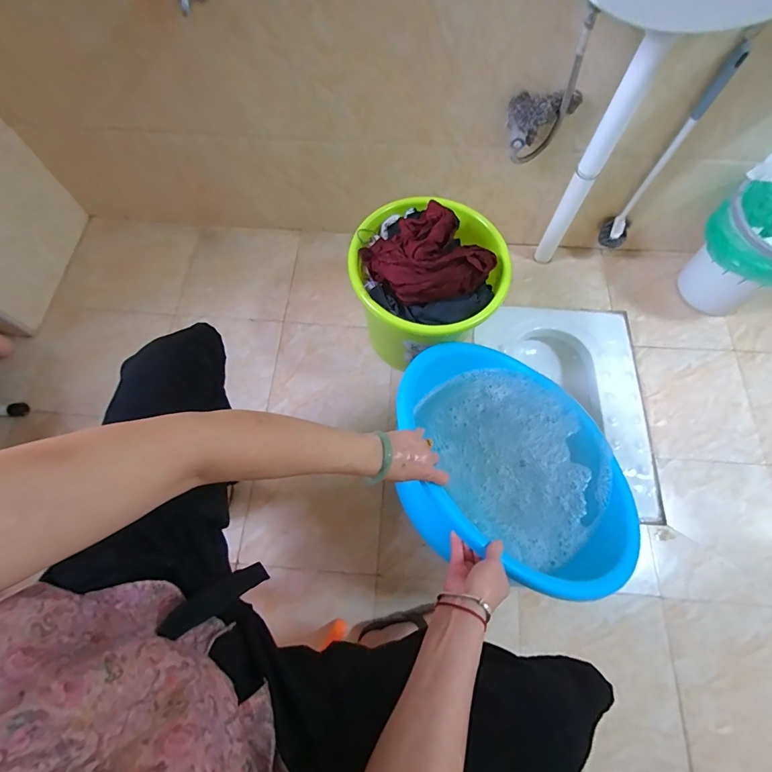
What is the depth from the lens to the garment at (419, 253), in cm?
73.8
